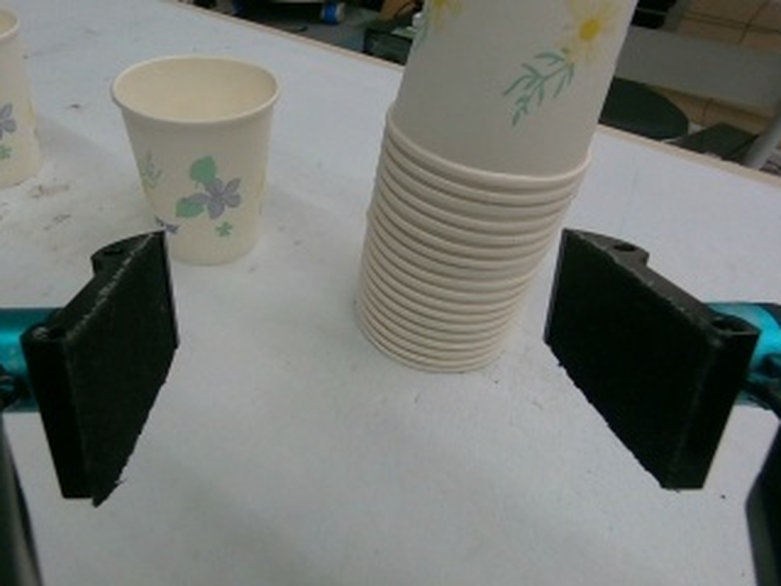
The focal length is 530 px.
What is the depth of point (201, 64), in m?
0.254
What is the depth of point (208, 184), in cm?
22.7
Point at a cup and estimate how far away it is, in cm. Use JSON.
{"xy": [196, 101], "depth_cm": 26.1}
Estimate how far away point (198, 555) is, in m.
0.161
